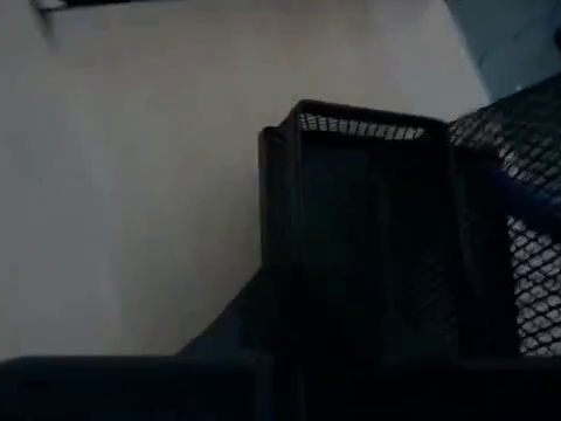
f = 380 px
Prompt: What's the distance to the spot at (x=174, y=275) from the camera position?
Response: 268mm

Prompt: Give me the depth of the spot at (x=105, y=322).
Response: 248mm

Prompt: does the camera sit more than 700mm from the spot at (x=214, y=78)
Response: no

